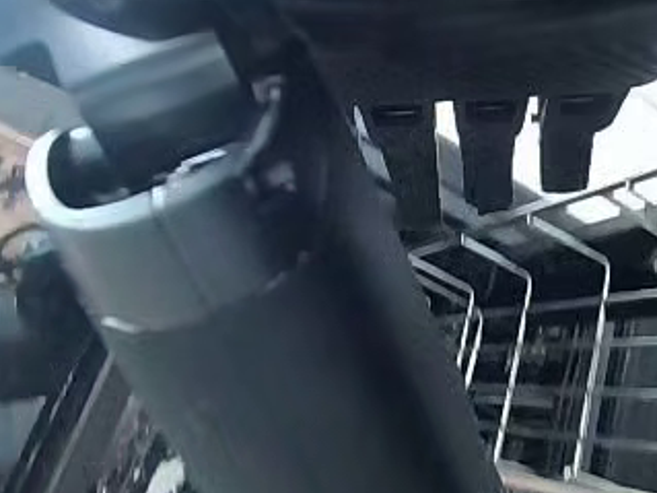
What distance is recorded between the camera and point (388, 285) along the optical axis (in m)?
0.070

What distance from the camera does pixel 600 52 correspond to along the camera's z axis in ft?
0.216

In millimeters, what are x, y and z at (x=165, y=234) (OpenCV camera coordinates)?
(-15, -1, 59)

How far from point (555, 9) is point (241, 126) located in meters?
0.031

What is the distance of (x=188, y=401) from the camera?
0.227ft

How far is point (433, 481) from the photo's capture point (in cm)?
7.9

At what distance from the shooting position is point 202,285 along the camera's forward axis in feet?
0.202

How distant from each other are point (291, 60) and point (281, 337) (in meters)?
0.028

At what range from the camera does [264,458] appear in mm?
72

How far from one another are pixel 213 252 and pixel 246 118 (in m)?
0.013

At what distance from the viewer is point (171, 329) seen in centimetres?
6.4

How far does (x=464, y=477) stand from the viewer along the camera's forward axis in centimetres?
8.3

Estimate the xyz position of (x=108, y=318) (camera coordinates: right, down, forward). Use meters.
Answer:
(-0.022, 0.007, 0.066)

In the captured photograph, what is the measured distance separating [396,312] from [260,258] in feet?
0.061

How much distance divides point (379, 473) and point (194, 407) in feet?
0.077

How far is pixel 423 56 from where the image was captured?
0.229 ft

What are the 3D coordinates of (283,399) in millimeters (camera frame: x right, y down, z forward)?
(-5, 16, 68)
